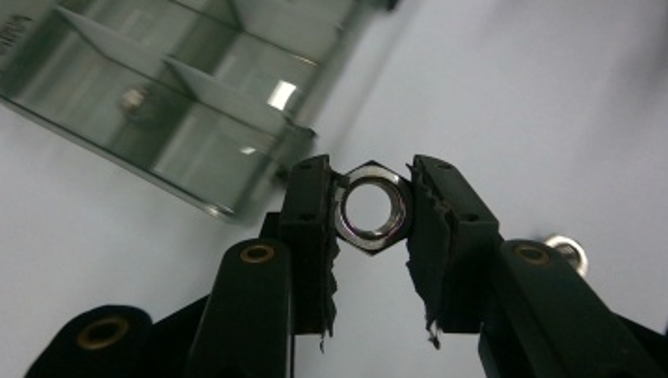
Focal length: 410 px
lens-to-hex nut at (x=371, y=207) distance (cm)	20.0
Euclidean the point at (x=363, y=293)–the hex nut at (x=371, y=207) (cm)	4.1
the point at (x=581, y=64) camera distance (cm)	21.7
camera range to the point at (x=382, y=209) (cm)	20.0
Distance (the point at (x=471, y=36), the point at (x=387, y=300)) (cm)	15.0
